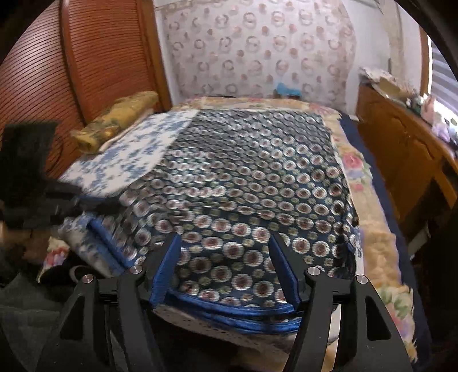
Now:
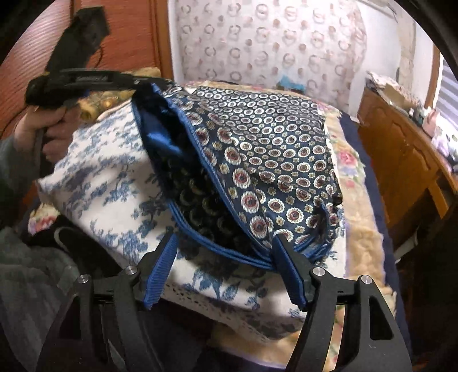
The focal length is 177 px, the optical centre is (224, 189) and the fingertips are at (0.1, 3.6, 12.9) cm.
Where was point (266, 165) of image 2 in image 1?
[283, 195]
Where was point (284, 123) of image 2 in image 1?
[294, 145]
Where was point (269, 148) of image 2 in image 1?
[282, 174]
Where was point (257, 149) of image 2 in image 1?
[270, 177]
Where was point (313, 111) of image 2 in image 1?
[319, 126]
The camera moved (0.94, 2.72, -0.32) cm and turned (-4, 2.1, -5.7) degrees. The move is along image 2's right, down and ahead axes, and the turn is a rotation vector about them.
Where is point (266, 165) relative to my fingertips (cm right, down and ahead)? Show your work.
Match in image 1: (283, 195)
Lens distortion: small
Corrected for the turn = (283, 195) rotated by (4, -2.1, 5.7) degrees = (276, 188)
Shift in y = 188 - 165 = 23 px
Pixels from centre = 188 - 189 = -1 px
Depth = (focal length × move down - pixels from centre × move ahead) / shift = (177 × 2.72 - (-1) × (-0.32)) / 23 = (481.44 - 0.32) / 23 = 481.12 / 23 = 20.9 cm
Right of the camera ≈ 5.1 cm
Down from the camera ≈ -2.9 cm
From the fingertips = (right, down, depth) - fingertips = (5.1, -2.9, 20.9) - (0.1, 3.6, 12.9) = (5.0, -6.5, 8.0) cm
Between the fingers? no
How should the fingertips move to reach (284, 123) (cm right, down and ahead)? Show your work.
Match in image 1: (294, 145)
Lens distortion: too large to triangulate
Depth ≈ 24.3 cm
Right of the camera ≈ 9.1 cm
Down from the camera ≈ -9.9 cm
From the fingertips = (right, down, depth) - fingertips = (9.1, -9.9, 24.3) - (0.1, 3.6, 12.9) = (9.0, -13.5, 11.4) cm
Between the fingers? no
